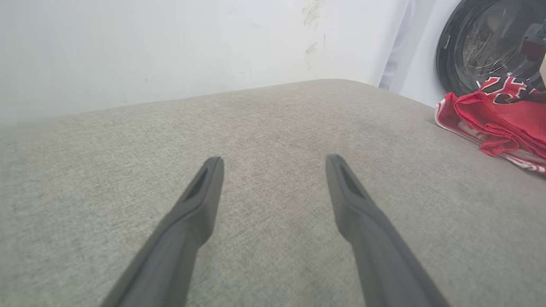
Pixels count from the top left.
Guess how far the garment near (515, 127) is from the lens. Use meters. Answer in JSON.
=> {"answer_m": 0.293}
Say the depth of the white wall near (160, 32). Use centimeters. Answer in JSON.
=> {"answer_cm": 44.2}
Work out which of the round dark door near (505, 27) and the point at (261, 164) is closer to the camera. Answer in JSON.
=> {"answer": "point at (261, 164)"}
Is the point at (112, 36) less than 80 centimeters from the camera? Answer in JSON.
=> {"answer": true}
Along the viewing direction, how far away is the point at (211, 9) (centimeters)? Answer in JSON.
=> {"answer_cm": 47.7}
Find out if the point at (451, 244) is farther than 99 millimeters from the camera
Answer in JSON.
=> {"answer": true}
